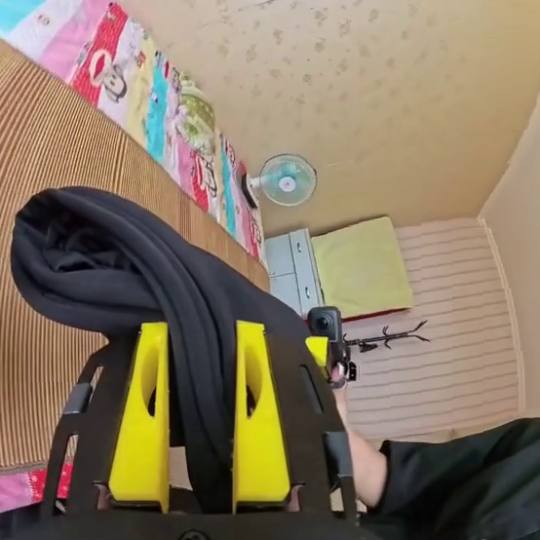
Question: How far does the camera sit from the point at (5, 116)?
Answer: ~36.9 centimetres.

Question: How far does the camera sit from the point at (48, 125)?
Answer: ~48.8 centimetres.

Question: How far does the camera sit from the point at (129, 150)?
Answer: ~80.1 centimetres.

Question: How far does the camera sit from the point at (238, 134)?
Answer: ~201.2 centimetres.

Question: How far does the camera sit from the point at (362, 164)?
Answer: ~253.5 centimetres.

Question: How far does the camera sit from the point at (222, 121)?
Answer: ~186.8 centimetres.

